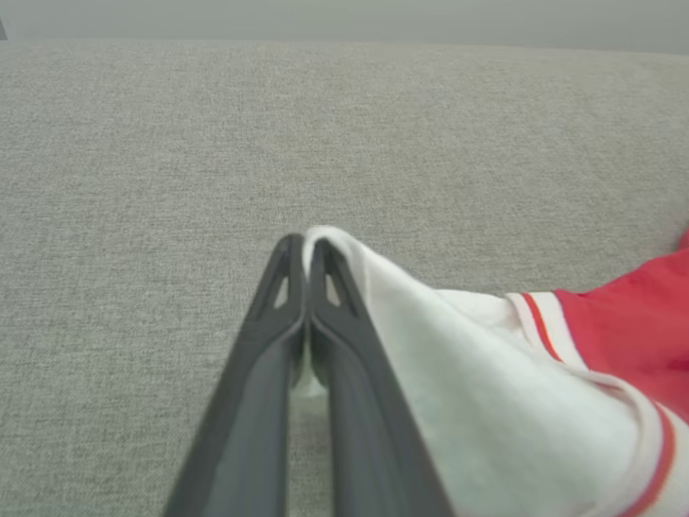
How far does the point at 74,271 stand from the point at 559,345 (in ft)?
0.610

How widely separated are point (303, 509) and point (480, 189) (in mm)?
170

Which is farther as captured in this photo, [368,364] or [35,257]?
[35,257]

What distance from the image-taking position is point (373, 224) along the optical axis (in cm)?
21.6

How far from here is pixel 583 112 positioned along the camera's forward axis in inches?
12.36

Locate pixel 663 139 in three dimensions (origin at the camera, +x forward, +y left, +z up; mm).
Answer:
(303, -199, 75)

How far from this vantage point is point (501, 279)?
206mm

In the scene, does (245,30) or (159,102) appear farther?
(245,30)

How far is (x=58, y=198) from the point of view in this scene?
201 millimetres

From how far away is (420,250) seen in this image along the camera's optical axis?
21.0cm

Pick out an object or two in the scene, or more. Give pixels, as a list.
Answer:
- white cloth [397, 327]

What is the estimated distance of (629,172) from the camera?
0.888ft

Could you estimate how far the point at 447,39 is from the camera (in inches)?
24.77

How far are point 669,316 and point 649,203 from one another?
8.4 cm

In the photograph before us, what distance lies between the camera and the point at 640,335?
7.16 inches

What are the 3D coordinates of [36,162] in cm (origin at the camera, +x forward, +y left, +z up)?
(21.6, 15.9, 4.9)

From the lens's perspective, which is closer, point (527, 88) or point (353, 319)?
point (353, 319)

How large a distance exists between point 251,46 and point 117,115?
139 mm
